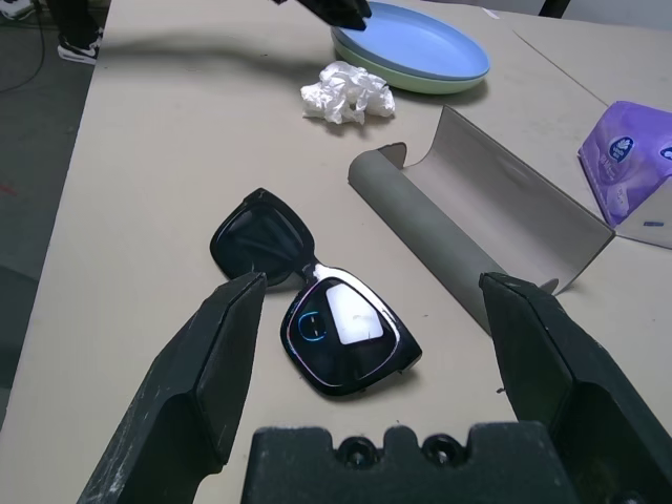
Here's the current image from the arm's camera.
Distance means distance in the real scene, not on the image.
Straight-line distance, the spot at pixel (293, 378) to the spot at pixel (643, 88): 27.0 in.
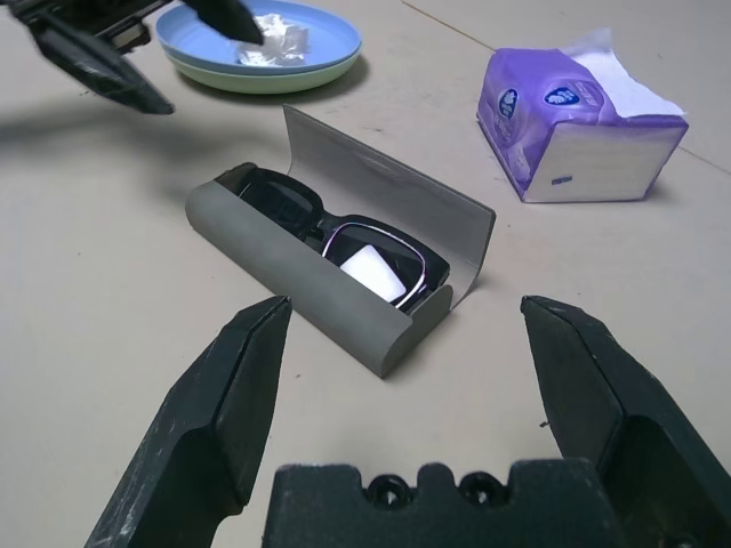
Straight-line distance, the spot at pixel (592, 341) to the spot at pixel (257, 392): 2.9 in.
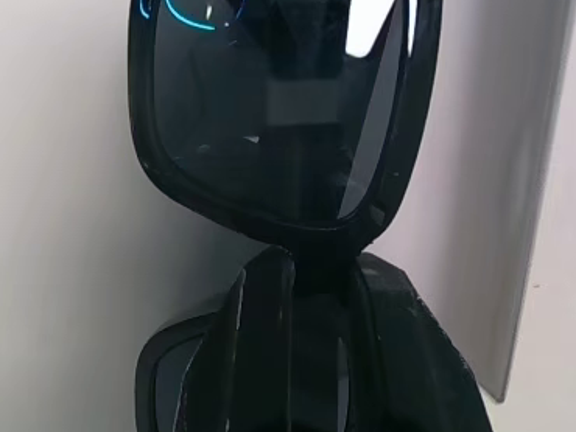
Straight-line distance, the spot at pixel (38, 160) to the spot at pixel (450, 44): 5.4 in.
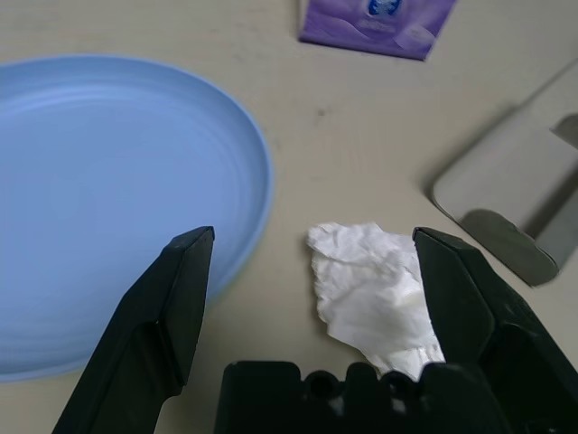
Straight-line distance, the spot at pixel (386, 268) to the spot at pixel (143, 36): 10.4 in.
